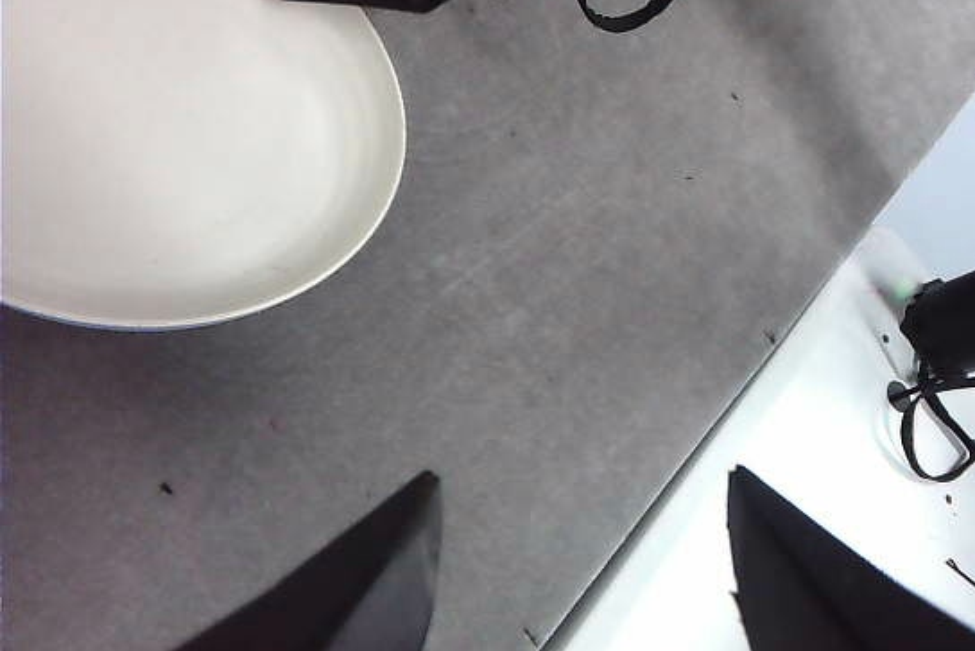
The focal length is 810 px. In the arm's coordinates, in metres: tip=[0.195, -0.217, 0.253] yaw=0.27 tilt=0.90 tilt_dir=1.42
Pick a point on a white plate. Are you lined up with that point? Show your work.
White plate: at (162, 117)
Going straight down, the gripper lands at: (312, 605)
Offset right in the picture: about -0.087 m
Offset up in the picture: about 0.178 m
Picture right, in the arm's axes = (cos(yaw), sin(yaw)) = (cos(0.27), sin(0.27)) = (0.964, 0.267)
Picture up, in the arm's axes = (-sin(yaw), cos(yaw)) = (-0.267, 0.964)
Move = offset right * picture right + offset up * picture up = -0.087 * (0.964, 0.267) + 0.178 * (-0.267, 0.964) = (-0.131, 0.148) m
Target = tip + move = (0.195, -0.217) + (-0.131, 0.148) = (0.064, -0.069) m
Length of the move = sqrt((-0.131)^2 + 0.148^2) = 0.198 m
Lined up (within 0.02 m)? 0.198 >= 0.02, so no
